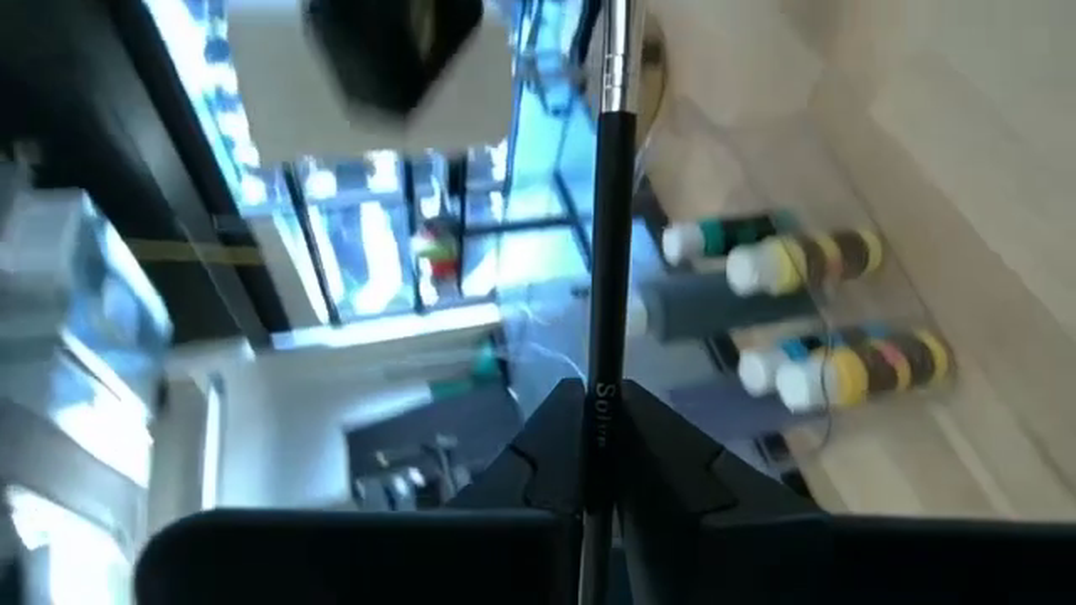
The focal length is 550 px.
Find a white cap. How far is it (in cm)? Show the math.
Pixel: (681, 236)
Endpoints: (662, 248), (702, 235)
Apparent size = √((702 − 662)² + (248 − 235)²) = 42 px
Actual size ≈ 3.1 cm
Depth = focal length × actual size ÷ apparent size = 550 × 3.1 ÷ 42 = 40.6 cm
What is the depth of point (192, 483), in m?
3.587
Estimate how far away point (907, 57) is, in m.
0.319
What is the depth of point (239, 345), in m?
4.379
